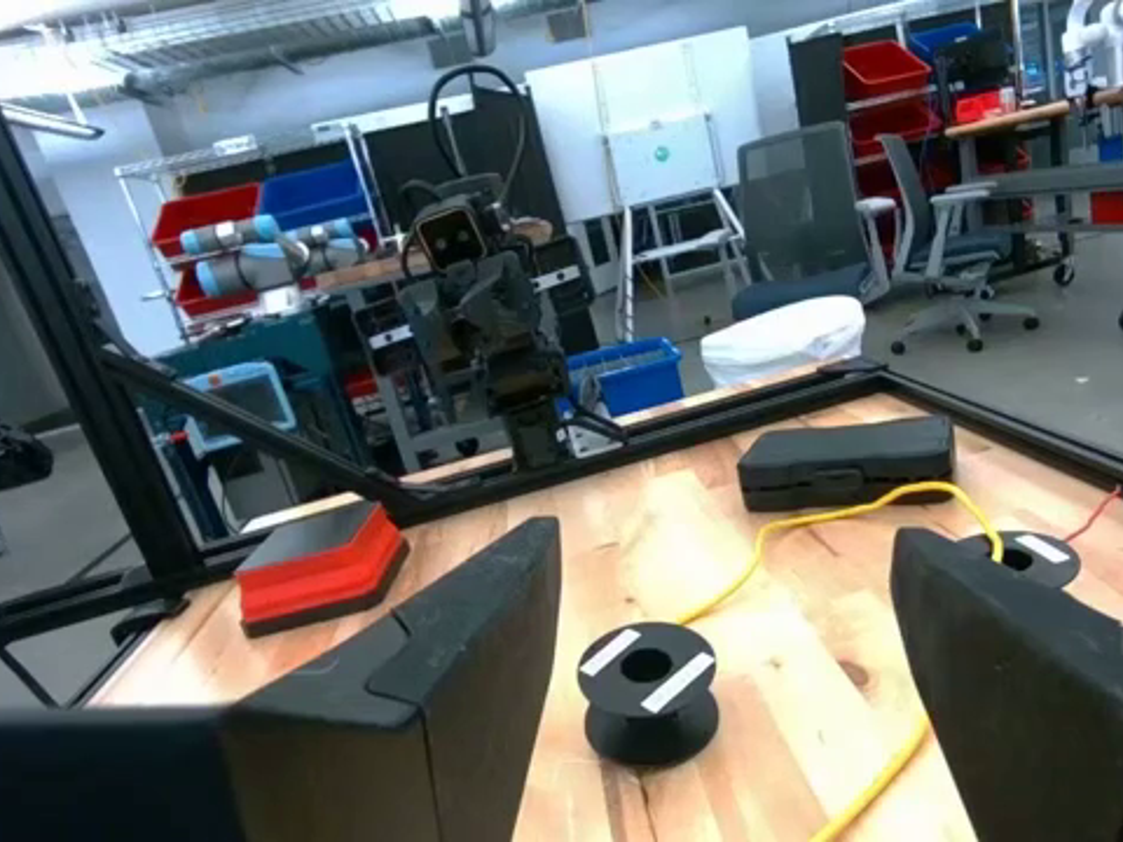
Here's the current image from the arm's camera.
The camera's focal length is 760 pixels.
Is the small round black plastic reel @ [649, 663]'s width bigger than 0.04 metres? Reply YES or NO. YES
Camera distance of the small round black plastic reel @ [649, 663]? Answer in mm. 379
